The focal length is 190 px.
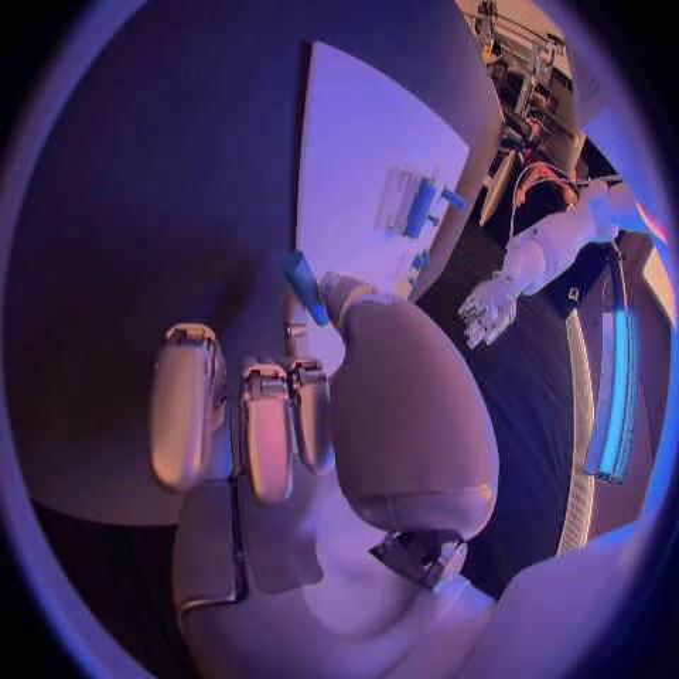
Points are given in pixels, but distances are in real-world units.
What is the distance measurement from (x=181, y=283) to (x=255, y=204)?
2.41 inches

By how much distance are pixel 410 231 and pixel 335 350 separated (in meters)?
0.182

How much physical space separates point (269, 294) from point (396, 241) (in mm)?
196

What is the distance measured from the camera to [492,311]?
30.5 cm

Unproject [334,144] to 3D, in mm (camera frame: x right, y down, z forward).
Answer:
(0, -109, 107)

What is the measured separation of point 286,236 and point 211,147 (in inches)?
2.96

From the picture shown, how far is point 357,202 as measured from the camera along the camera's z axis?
158 mm

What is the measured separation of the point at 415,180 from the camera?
17.0 centimetres

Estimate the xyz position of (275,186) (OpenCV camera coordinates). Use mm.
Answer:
(-37, -78, 103)

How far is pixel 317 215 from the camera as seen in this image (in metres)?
0.138

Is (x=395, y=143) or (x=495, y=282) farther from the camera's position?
(x=495, y=282)

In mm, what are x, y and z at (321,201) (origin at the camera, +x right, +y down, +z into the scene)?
(-10, -86, 133)

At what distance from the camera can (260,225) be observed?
11.3 cm

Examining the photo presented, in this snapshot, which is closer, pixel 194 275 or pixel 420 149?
pixel 194 275

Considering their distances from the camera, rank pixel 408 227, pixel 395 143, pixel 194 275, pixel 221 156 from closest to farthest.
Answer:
pixel 221 156 < pixel 194 275 < pixel 395 143 < pixel 408 227

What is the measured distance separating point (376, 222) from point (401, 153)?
0.067 metres

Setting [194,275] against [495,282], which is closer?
[194,275]

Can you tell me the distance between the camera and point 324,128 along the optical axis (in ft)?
0.307

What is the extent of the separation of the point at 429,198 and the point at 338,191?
12.2 centimetres

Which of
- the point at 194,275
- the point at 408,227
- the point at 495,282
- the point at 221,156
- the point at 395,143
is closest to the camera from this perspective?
the point at 221,156

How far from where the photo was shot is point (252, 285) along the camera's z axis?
0.137 metres

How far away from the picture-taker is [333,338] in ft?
0.906

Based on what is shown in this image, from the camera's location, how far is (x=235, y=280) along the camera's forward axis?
0.124 metres
